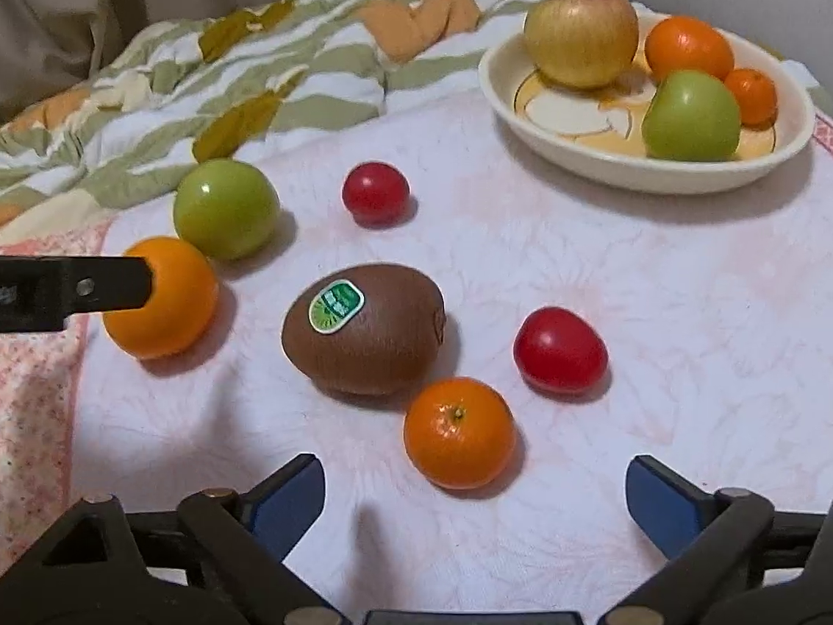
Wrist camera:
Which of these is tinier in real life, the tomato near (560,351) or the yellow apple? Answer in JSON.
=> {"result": "tomato"}
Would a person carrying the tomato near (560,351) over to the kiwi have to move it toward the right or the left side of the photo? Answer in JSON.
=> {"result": "left"}
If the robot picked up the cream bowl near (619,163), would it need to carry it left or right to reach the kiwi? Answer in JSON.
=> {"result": "left"}
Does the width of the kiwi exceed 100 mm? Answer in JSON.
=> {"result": false}
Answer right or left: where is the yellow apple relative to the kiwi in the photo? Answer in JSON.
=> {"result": "right"}
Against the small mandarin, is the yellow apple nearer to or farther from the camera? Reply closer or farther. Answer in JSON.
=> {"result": "farther"}
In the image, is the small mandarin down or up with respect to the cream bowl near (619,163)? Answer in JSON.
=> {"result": "down"}
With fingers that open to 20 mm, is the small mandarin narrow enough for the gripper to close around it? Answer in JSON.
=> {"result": false}
